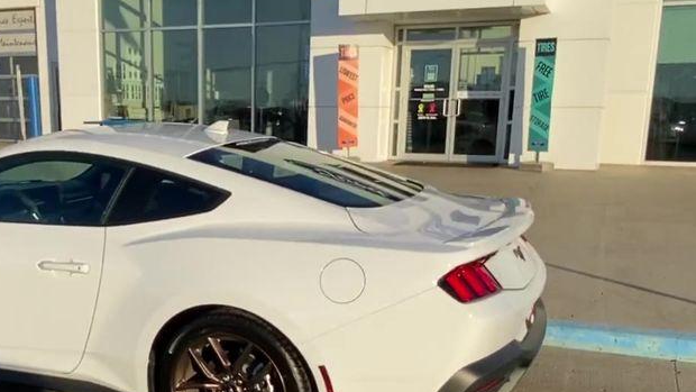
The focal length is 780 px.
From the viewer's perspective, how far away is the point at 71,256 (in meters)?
3.61

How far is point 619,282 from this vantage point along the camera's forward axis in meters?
6.77

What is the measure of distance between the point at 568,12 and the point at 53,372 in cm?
1328

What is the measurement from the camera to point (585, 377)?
4814 millimetres

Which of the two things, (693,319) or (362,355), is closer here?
(362,355)

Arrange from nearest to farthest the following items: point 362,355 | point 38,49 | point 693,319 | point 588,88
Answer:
1. point 362,355
2. point 693,319
3. point 588,88
4. point 38,49

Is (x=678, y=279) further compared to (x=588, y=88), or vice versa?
(x=588, y=88)

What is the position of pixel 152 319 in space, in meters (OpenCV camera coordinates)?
(-0.89, 0.56, 3.44)

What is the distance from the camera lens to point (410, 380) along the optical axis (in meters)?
3.21

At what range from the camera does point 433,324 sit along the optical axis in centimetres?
318

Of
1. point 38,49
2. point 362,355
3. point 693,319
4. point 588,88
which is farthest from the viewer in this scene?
point 38,49

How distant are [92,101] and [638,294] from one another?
15.3 meters

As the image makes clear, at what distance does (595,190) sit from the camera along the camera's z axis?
12.5 meters

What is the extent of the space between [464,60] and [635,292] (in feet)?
33.4

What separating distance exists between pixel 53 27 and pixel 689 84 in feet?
52.4

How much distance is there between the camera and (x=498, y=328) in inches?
133

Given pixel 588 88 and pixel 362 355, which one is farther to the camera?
pixel 588 88

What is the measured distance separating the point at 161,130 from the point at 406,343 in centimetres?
203

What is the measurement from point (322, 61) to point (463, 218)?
12.7 m

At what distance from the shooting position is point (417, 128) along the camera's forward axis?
16416 millimetres

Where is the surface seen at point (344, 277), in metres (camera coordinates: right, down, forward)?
(-0.02, 0.35, 3.26)

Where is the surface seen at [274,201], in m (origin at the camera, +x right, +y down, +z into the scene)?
(-0.35, 0.03, 3.62)

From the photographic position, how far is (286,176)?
12.9 ft
